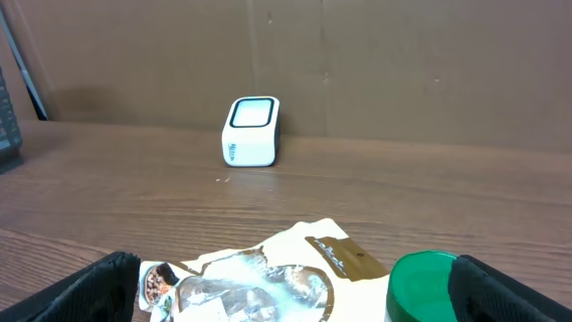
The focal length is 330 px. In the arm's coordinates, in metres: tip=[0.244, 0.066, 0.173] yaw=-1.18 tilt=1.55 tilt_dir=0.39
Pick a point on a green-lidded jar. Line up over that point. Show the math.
Green-lidded jar: pixel (429, 295)
Where the gripper would land: below the picture
Error right in the picture ≈ 0.078 m
Error up in the picture ≈ 0.074 m
Picture right, in the arm's axes = (cos(yaw), sin(yaw)) = (cos(-1.18), sin(-1.18)) = (0.381, -0.925)
Picture up, in the arm's axes = (-sin(yaw), cos(yaw)) = (0.925, 0.381)
Move = error right · picture right + error up · picture up = 0.078 · (0.381, -0.925) + 0.074 · (0.925, 0.381) = (0.098, -0.044) m
New position = tip + move = (0.244, 0.066) + (0.098, -0.044) = (0.342, 0.022) m
Distance to move = √(0.098² + (-0.044)²) = 0.107 m
Lined up before the move (within 0.02 m)? 0.107 ≥ 0.02, so no
